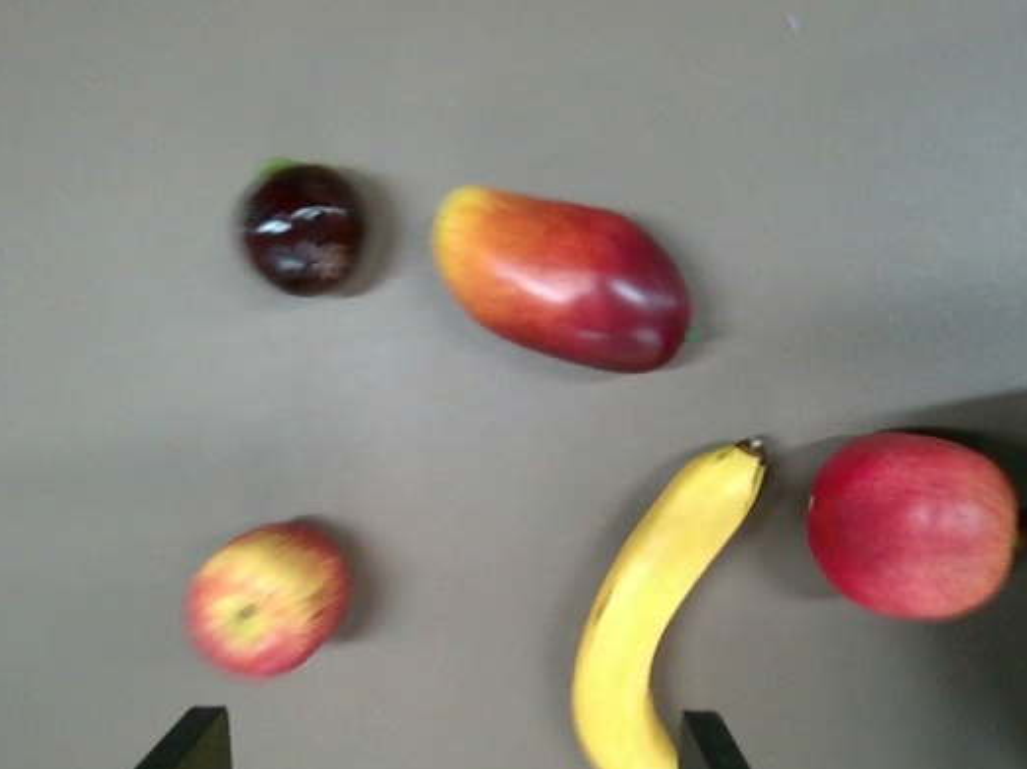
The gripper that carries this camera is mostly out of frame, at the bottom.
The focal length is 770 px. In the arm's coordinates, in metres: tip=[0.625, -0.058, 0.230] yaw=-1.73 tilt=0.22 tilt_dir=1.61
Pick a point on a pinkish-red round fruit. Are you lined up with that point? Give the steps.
Pinkish-red round fruit: pixel (913, 520)
Spot straight below the gripper: (577, 525)
Gap right in the image: about 0.136 m
Gap up in the image: about 0.021 m
Image right, in the arm's axes = (cos(yaw), sin(yaw)) = (cos(-1.73), sin(-1.73)) = (-0.159, -0.987)
Image up, in the arm's axes = (-sin(yaw), cos(yaw)) = (0.987, -0.159)
Move = gap right * image right + gap up * image up = 0.136 * (-0.159, -0.987) + 0.021 * (0.987, -0.159) = (-0.001, -0.138) m
Target = tip + move = (0.625, -0.058) + (-0.001, -0.138) = (0.624, -0.196) m
Length of the move = sqrt((-0.001)^2 + (-0.138)^2) = 0.138 m
Lined up (within 0.02 m)? 0.138 >= 0.02, so no
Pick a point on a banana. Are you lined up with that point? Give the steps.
Banana: pixel (703, 506)
Spot straight below the gripper: (577, 525)
Gap right in the image: about 0.060 m
Gap up in the image: about 0.018 m
Image right, in the arm's axes = (cos(yaw), sin(yaw)) = (cos(-1.73), sin(-1.73)) = (-0.159, -0.987)
Image up, in the arm's axes = (-sin(yaw), cos(yaw)) = (0.987, -0.159)
Move = gap right * image right + gap up * image up = 0.060 * (-0.159, -0.987) + 0.018 * (0.987, -0.159) = (0.008, -0.062) m
Target = tip + move = (0.625, -0.058) + (0.008, -0.062) = (0.633, -0.120) m
Length of the move = sqrt(0.008^2 + (-0.062)^2) = 0.063 m
Lined up (within 0.02 m)? 0.063 >= 0.02, so no
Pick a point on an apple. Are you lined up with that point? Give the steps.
Apple: pixel (270, 594)
Spot straight below the gripper: (577, 525)
Gap right in the image: about -0.137 m
Gap up in the image: about -0.024 m
Image right, in the arm's axes = (cos(yaw), sin(yaw)) = (cos(-1.73), sin(-1.73)) = (-0.159, -0.987)
Image up, in the arm's axes = (-sin(yaw), cos(yaw)) = (0.987, -0.159)
Move = gap right * image right + gap up * image up = -0.137 * (-0.159, -0.987) + (-0.024) * (0.987, -0.159) = (-0.002, 0.139) m
Target = tip + move = (0.625, -0.058) + (-0.002, 0.139) = (0.623, 0.081) m
Length of the move = sqrt((-0.002)^2 + 0.139^2) = 0.139 m
Lined up (within 0.02 m)? 0.139 >= 0.02, so no
